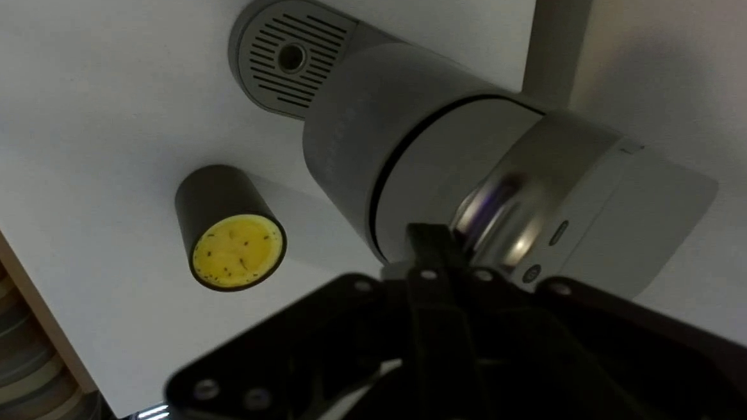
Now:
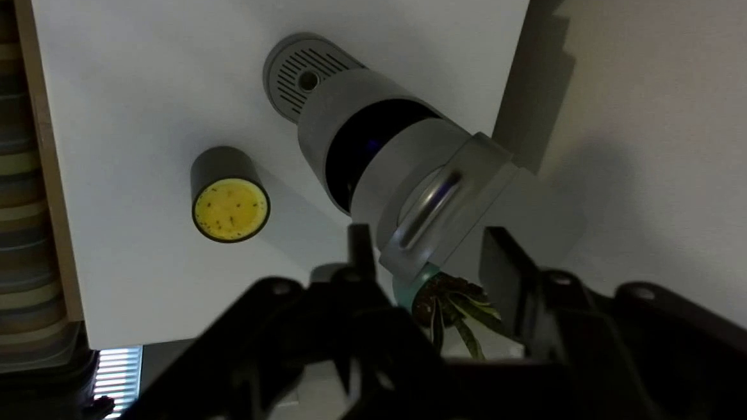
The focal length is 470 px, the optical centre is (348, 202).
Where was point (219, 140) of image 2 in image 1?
[199, 159]
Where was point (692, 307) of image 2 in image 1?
on the gripper
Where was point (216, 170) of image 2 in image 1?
[204, 206]
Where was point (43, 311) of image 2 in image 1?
[53, 389]
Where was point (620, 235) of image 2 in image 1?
[695, 151]
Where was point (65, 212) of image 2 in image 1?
[37, 291]
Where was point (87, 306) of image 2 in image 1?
[100, 378]
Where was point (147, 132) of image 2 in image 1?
[104, 174]
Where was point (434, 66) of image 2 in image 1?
out of view
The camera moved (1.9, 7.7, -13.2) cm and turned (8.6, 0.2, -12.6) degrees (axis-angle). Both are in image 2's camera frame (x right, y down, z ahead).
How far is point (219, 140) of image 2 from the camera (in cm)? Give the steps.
Same point in image 1: (199, 159)
Lens distortion: small
With the camera's turn undone = (199, 159) rotated by (-8.6, -0.2, 12.6) degrees = (204, 198)
Disparity in y = 198 - 140 = 58 px
Pixels from centre = 198 - 202 = -4 px
Depth = (focal length × move down - pixels from centre × move ahead) / disparity = (470 × 7.7 - (-4) × (-13.2)) / 58 = (3619 - 52.8) / 58 = 3566.2 / 58 = 61.5 cm
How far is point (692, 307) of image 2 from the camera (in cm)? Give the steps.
Same point in image 1: it moves with the camera, so can't triangulate
Estimated depth ≈ 11.4 cm
